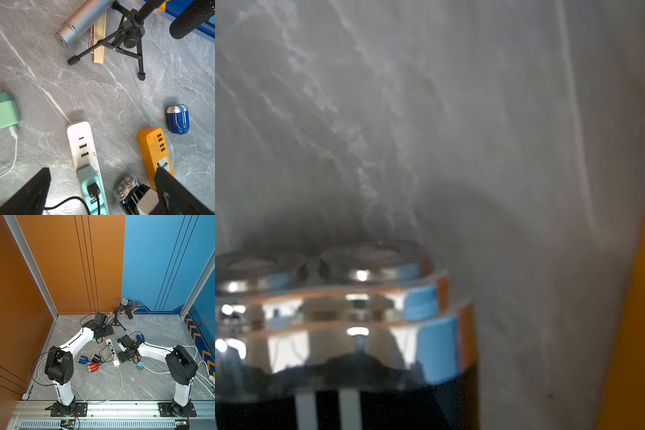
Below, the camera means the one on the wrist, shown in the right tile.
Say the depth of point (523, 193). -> Roughly 4.6 in.
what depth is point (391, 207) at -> Roughly 4.3 in.
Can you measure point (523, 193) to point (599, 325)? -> Roughly 1.3 in.
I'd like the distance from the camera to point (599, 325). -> Roughly 4.9 in.
